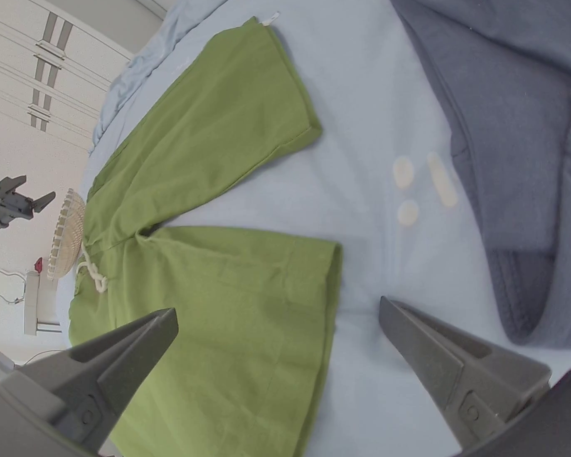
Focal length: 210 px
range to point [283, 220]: 0.120 m
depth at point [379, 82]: 0.106 m
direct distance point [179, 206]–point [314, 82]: 0.145 m
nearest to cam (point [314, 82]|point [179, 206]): point [314, 82]
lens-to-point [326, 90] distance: 0.124 m
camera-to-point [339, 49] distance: 0.126 m
